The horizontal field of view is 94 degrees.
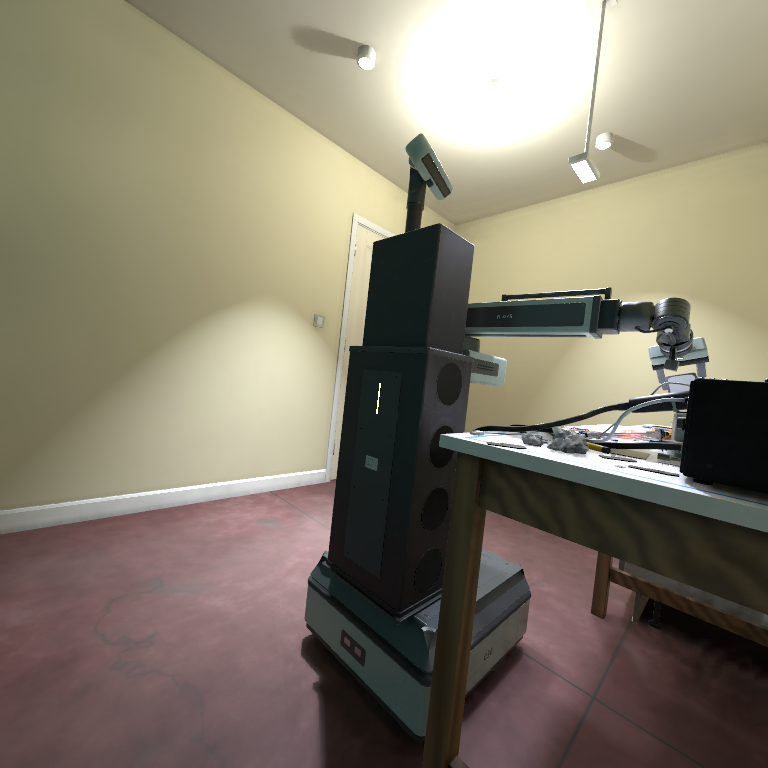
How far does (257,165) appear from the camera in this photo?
2.136 m

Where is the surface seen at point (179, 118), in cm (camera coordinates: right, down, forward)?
(-106.1, -137.8, 183.4)

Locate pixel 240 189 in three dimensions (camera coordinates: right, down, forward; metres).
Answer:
(-0.844, -1.144, 2.079)

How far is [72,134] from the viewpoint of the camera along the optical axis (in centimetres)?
155.8

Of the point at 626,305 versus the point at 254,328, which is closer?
the point at 626,305

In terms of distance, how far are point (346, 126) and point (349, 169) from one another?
312 mm

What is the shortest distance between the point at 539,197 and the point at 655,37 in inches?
53.35

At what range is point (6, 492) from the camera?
4.962 feet

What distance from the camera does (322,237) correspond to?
2.499 metres

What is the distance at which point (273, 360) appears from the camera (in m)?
2.320

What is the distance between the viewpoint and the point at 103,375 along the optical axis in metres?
1.708

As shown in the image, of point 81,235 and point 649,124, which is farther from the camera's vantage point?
point 649,124

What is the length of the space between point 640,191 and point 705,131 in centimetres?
46.2

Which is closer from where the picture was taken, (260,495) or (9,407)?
(9,407)

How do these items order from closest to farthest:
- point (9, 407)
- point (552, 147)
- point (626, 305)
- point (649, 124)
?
point (626, 305)
point (9, 407)
point (649, 124)
point (552, 147)

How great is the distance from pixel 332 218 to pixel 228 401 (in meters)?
1.474

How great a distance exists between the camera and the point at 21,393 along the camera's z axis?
4.980ft

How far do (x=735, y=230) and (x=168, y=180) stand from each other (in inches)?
127.84

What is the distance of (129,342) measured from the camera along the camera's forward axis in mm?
1769

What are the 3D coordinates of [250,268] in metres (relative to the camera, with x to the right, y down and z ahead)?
(-0.816, -0.706, 2.161)

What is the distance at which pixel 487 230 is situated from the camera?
10.883 ft

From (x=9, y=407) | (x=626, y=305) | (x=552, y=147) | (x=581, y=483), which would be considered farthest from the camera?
(x=552, y=147)

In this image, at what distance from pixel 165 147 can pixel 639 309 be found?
222.5cm
